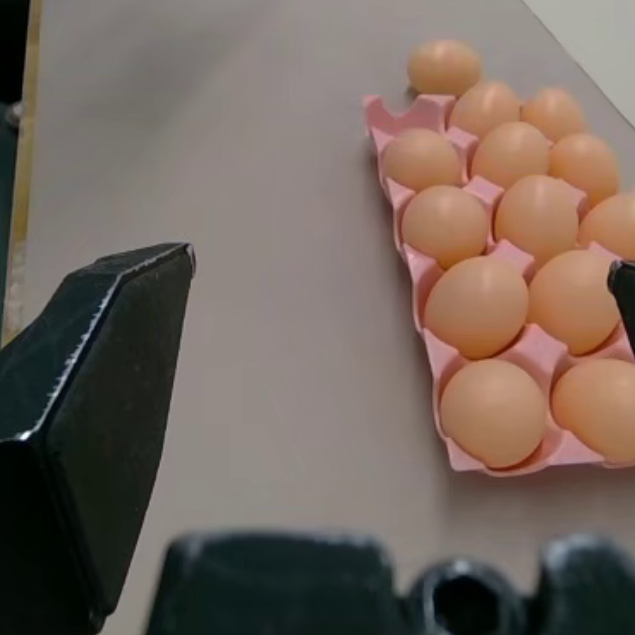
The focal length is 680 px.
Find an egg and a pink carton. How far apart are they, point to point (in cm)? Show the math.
Egg: pixel (599, 402), depth: about 25.2 cm
Pink carton: pixel (538, 352), depth: about 27.2 cm
Gap across the image: about 2.3 cm
Depth gap = 27.2 - 25.2 = 2.0 cm
Distance = sqrt(gap across the image^2 + depth gap^2) = sqrt(2.3^2 + 2.0^2) = 3.0 cm
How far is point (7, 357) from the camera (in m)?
0.064
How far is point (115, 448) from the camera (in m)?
0.069
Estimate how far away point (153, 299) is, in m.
0.083
